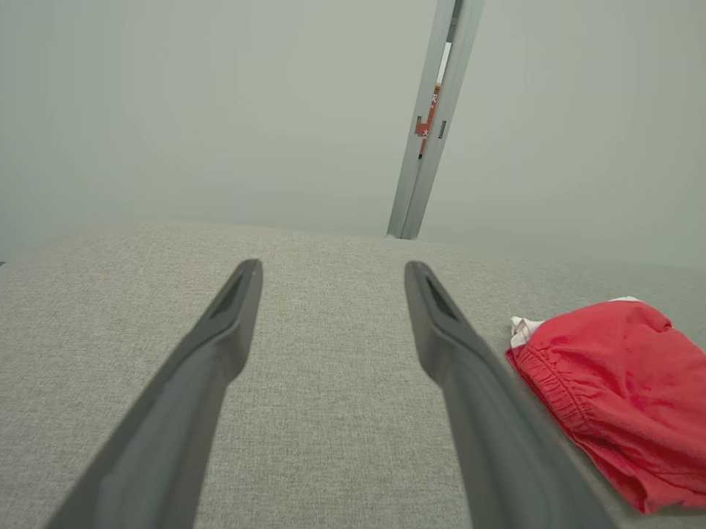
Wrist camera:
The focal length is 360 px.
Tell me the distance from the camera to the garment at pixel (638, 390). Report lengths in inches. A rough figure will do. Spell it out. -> ten inches
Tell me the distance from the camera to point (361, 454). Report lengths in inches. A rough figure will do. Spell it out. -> nine inches
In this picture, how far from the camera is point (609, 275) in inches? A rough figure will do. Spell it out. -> twenty inches
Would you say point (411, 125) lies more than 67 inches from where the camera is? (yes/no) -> no
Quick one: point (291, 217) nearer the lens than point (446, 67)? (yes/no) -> no
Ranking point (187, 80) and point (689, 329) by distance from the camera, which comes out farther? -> point (187, 80)
